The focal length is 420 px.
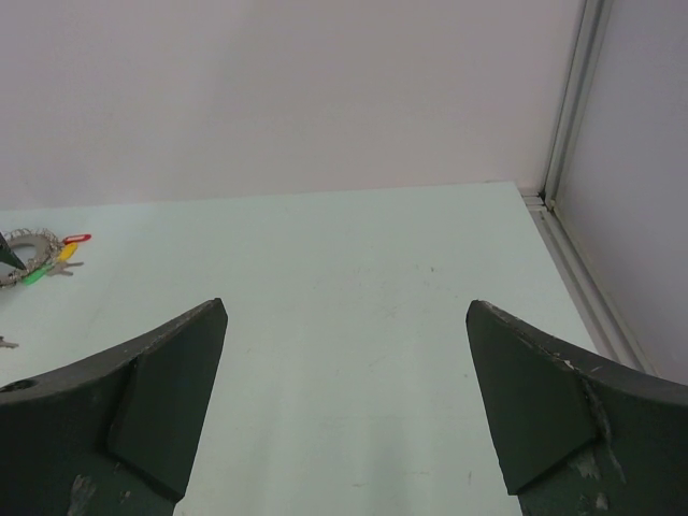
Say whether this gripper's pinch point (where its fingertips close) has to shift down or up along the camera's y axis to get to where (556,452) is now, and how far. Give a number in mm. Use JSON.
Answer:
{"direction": "down", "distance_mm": 23}

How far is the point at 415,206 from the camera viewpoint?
2.329 ft

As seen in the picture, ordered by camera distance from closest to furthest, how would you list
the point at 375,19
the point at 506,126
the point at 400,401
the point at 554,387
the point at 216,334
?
the point at 554,387 → the point at 216,334 → the point at 400,401 → the point at 375,19 → the point at 506,126

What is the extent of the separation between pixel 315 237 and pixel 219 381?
0.28 meters

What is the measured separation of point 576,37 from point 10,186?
1038 millimetres

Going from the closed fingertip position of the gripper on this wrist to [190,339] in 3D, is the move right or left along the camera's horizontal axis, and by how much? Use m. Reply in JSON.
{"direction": "left", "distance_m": 0.043}

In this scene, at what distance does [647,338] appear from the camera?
18.93 inches

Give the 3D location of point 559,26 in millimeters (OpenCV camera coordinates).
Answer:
(296, -329, 583)

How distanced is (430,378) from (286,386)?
16.1cm

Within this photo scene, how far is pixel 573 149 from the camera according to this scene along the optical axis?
0.66 meters

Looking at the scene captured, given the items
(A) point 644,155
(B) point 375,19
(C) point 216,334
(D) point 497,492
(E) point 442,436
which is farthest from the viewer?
(B) point 375,19

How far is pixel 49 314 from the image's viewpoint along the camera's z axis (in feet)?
2.00

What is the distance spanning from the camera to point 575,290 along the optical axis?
0.55 meters

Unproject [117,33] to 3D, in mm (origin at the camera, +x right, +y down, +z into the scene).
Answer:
(-349, -343, 628)

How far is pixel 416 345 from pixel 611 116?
39.7 centimetres

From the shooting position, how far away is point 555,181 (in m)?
0.71

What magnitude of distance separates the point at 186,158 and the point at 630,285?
72.1cm

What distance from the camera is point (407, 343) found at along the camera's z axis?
500 millimetres

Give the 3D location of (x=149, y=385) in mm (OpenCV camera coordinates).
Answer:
(-45, 28, 94)

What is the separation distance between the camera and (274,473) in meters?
0.40

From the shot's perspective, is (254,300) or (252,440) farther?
(254,300)

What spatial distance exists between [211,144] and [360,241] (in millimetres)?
324

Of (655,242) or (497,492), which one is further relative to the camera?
(655,242)

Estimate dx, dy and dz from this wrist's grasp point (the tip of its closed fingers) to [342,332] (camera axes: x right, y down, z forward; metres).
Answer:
(-0.007, 0.073, 0.373)

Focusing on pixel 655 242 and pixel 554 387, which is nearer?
pixel 554 387

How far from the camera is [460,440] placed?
405 millimetres

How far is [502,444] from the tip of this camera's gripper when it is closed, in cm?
6.5
